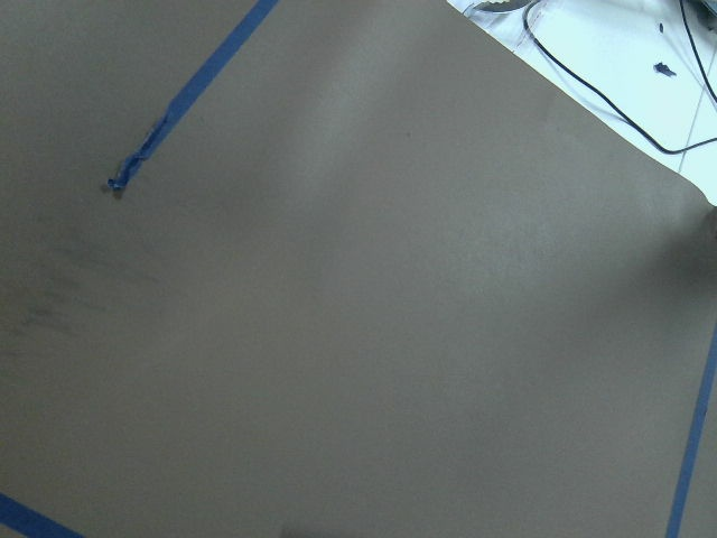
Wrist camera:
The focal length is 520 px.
point (313, 260) range from camera: 0.301 m
point (575, 126) depth value: 0.393 m
range point (511, 460) to point (588, 311): 0.117 m
point (217, 43) distance from viewpoint: 0.314 m
distance camera to point (511, 460): 0.310 m
point (575, 126) / point (207, 121) distance: 0.268 m
further back: point (207, 121) or point (588, 311): point (588, 311)
camera-to-point (652, 511) distance: 0.333 m
